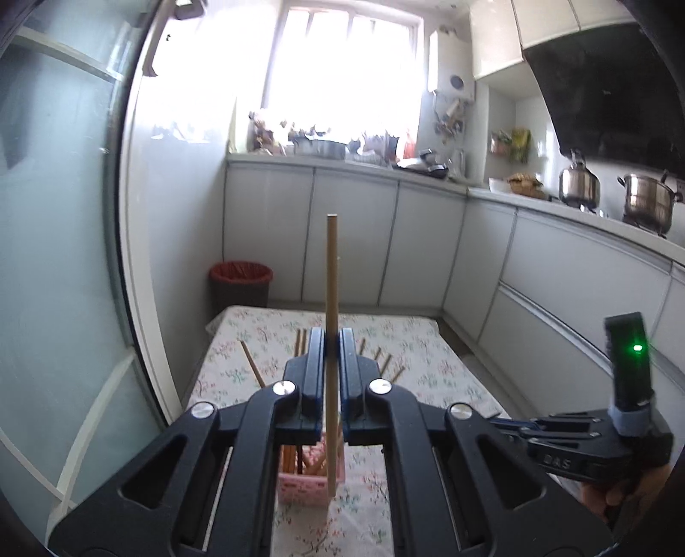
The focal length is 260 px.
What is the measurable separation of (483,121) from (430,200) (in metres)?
0.856

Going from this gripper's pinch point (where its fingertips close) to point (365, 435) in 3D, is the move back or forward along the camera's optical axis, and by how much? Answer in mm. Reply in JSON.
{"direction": "back", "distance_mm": 63}

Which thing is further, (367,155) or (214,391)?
(367,155)

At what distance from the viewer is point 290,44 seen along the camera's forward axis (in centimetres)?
137.0

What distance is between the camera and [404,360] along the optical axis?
576 millimetres

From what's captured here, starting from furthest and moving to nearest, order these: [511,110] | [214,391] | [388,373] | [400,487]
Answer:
[511,110] > [388,373] > [214,391] > [400,487]

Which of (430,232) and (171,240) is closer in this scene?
(171,240)

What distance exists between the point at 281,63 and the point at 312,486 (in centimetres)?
209.8

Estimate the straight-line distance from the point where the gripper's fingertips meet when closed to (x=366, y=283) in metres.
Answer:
1.190

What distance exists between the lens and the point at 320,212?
3.812 feet

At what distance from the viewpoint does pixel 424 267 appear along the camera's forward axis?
4.327ft

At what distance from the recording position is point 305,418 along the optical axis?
72 mm

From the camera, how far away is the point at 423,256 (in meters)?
1.297

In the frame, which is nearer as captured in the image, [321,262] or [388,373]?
[388,373]

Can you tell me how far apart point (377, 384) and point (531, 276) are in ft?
3.343

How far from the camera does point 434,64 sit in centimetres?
131.4

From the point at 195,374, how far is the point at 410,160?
1.477 meters

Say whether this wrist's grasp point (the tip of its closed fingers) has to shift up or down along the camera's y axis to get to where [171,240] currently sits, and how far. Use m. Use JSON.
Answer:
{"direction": "up", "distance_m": 0.116}

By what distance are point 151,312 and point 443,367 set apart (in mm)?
613

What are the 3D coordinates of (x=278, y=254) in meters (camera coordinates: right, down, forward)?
(-0.240, -0.073, 1.204)

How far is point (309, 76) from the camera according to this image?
58.03 inches

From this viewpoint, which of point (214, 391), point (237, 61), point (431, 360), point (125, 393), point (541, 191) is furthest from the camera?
point (541, 191)

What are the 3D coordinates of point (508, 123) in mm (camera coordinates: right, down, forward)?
(1236, -1017, 1310)

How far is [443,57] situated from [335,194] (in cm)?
137.5

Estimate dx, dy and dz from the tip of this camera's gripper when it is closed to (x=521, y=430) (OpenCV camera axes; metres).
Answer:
(0.150, 0.091, 0.006)

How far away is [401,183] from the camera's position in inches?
45.72

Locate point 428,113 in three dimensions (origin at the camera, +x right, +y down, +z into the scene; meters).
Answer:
(0.685, -1.102, 1.529)
